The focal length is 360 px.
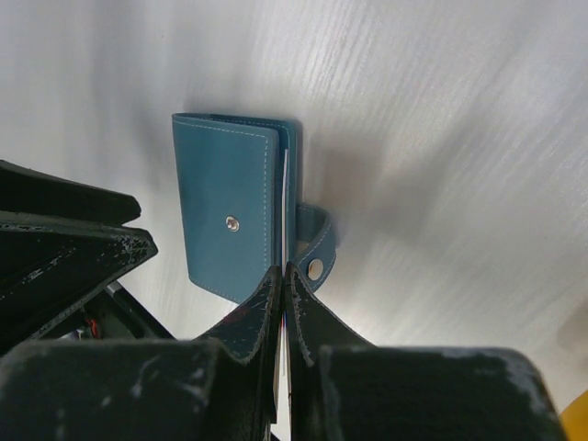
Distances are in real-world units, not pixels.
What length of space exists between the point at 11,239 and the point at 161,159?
0.111 meters

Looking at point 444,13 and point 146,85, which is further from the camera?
point 146,85

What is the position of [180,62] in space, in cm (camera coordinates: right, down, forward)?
(-6.4, -9.2, 20.3)

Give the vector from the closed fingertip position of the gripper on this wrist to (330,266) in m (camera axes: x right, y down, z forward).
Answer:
(0.022, 0.002, 0.033)

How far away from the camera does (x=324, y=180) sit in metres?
0.174

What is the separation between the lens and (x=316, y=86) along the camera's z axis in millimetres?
161

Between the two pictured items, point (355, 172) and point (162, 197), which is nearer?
point (355, 172)

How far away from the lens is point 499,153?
0.129m

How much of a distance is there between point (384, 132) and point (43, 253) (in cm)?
15.5

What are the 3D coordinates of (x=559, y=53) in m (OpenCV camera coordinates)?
(0.083, -0.053, 0.112)

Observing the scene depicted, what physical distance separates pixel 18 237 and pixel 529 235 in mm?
201

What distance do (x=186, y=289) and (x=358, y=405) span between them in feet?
0.857

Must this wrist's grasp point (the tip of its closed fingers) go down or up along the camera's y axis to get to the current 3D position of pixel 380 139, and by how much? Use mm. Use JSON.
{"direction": "up", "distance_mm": 56}

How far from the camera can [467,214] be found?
0.142m

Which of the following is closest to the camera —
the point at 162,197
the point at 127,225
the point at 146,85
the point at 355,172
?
the point at 355,172

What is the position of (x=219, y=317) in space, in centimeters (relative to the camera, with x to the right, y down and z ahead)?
(-5.4, 6.8, 26.1)

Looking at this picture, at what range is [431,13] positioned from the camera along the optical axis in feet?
0.418

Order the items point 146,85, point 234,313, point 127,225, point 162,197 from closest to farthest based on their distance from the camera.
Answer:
point 234,313
point 146,85
point 162,197
point 127,225

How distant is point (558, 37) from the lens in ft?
0.363

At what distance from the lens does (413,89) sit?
13.9 cm

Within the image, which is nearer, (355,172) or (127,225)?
(355,172)

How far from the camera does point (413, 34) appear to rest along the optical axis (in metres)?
0.133

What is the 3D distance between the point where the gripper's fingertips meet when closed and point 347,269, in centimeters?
4.7

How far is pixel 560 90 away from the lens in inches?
4.50

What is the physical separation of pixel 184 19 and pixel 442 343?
0.211m

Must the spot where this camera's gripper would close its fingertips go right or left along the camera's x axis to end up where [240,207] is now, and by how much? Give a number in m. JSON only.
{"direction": "left", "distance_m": 0.024}

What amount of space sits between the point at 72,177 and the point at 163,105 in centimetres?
15.7
